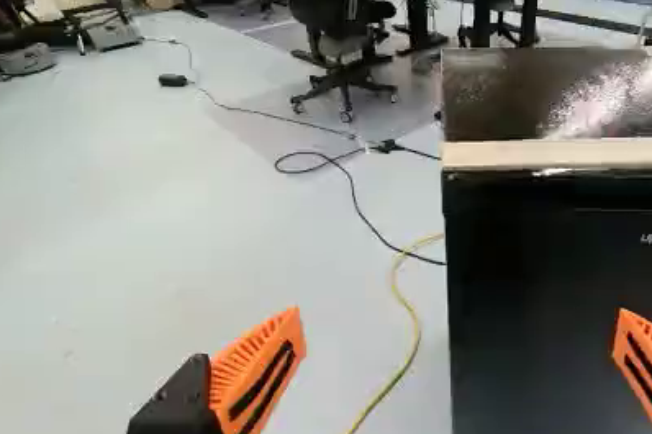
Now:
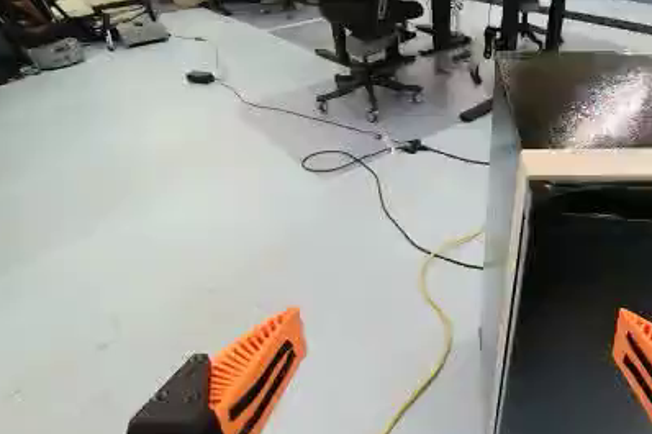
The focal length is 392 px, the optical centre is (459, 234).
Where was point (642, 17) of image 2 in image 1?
[617, 15]
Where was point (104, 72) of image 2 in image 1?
[76, 77]
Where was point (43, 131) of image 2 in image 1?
[11, 138]
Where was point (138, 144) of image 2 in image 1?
[108, 149]
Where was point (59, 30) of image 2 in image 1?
[29, 35]
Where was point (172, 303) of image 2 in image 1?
[140, 308]
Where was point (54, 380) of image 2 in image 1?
[20, 388]
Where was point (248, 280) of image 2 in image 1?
[217, 283]
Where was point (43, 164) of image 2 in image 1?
[11, 171]
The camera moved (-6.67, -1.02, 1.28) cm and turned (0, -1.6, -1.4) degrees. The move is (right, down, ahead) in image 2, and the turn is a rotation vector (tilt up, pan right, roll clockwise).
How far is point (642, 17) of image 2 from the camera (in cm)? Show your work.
Match in image 1: (617, 15)
Lens distortion: small
With the camera's turn undone = (617, 15) rotated by (0, 1.6, 1.4) degrees = (635, 16)
Disparity in x = 635 - 642 = -7 px, too small to triangulate
Depth by eye ~ 446.6 cm
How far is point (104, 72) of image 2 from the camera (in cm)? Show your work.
Match in image 1: (76, 77)
Lens distortion: too large to triangulate
Depth by eye ~ 305.8 cm
